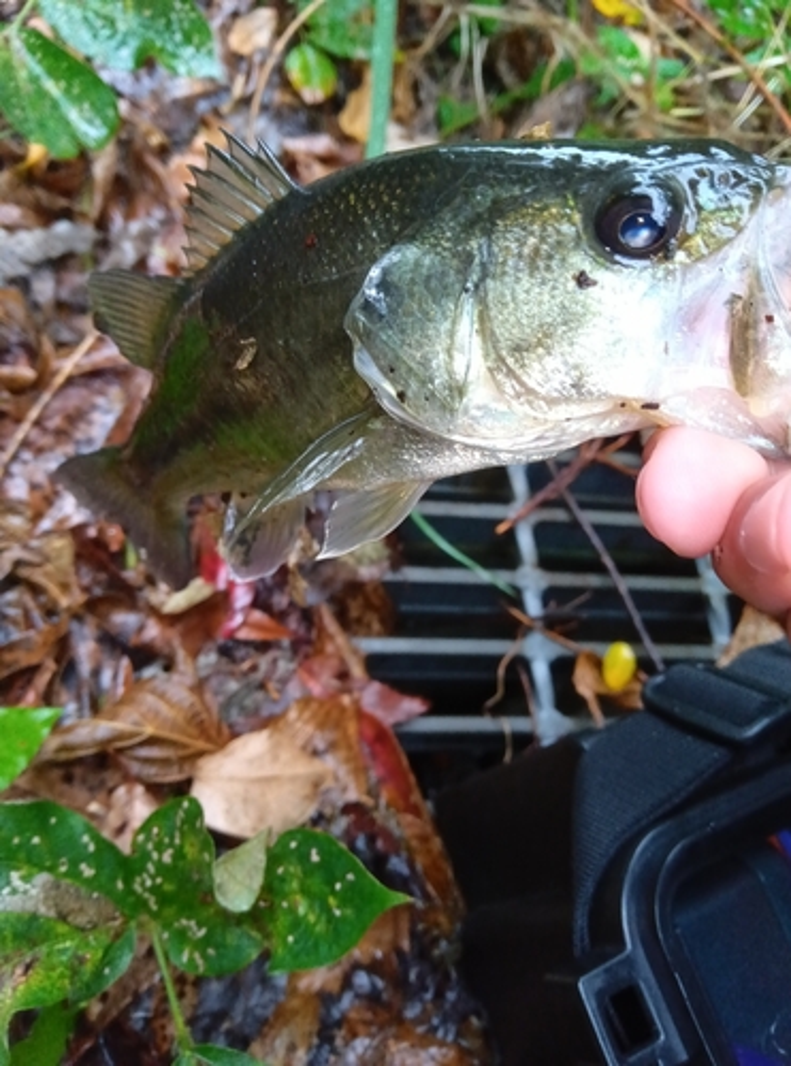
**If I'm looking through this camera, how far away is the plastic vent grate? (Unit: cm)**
75.9 cm

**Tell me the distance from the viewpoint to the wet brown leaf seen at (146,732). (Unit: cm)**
65.3 cm

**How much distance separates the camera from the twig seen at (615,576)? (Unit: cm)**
75.1 cm

